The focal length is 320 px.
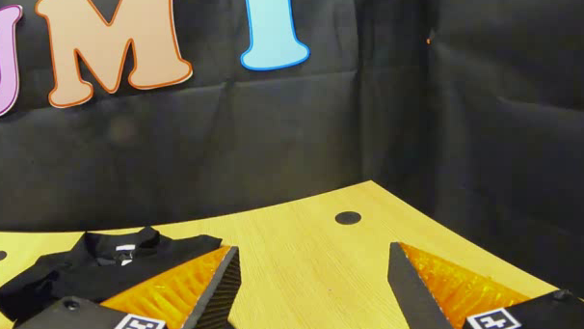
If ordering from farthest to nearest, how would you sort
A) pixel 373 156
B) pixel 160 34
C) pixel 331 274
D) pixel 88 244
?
pixel 373 156, pixel 160 34, pixel 88 244, pixel 331 274

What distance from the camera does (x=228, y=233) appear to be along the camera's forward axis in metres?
0.600

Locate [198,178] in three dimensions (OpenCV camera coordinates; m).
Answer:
(-0.211, 0.036, 0.695)

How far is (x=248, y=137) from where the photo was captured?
2.294ft

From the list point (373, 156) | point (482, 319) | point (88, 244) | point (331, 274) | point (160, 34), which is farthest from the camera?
point (373, 156)

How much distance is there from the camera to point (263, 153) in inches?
28.26

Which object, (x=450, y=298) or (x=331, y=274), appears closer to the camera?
(x=450, y=298)

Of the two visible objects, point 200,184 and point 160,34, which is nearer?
point 160,34

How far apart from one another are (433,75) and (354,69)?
0.290 m

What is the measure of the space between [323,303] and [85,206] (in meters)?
0.590

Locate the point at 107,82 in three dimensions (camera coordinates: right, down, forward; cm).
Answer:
(-39.7, -18.8, 57.5)

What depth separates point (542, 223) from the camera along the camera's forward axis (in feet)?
2.058

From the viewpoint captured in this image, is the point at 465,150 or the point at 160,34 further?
the point at 465,150

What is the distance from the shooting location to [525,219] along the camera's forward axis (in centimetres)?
67.4

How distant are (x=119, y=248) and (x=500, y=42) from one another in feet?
3.330

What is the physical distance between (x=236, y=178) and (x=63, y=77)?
48.1cm

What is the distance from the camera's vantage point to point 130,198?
0.662 meters

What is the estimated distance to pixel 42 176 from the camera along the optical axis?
58.4 centimetres

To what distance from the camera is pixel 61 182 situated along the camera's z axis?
602mm

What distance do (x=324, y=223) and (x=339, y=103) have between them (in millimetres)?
323

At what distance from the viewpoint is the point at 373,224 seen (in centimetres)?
57.4

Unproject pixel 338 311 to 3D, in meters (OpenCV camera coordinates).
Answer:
(0.059, 0.220, 0.373)

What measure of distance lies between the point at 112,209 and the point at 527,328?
2.539 ft
